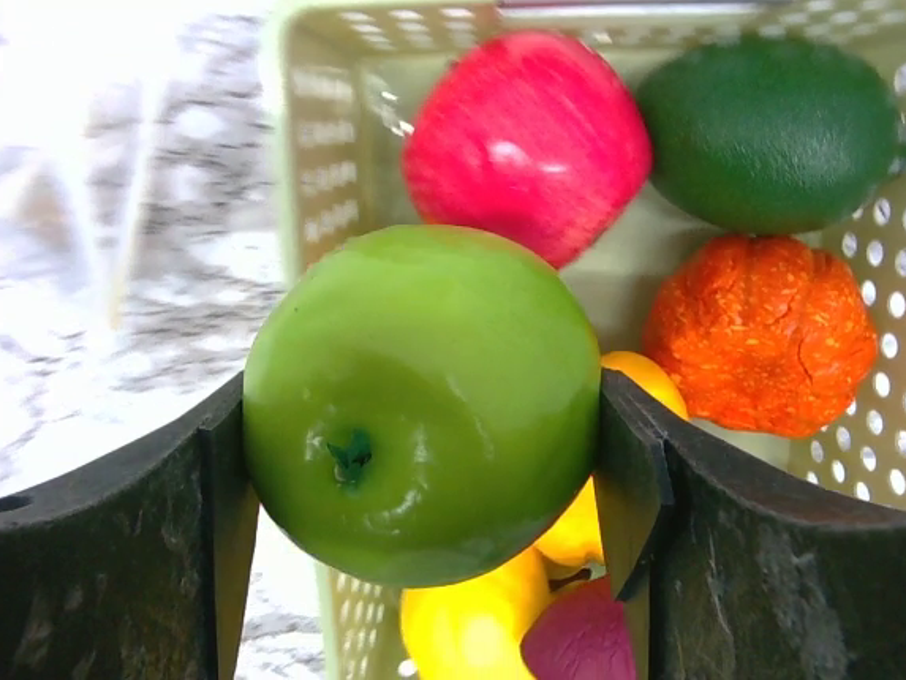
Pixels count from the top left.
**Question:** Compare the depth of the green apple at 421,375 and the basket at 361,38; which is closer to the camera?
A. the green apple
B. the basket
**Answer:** A. the green apple

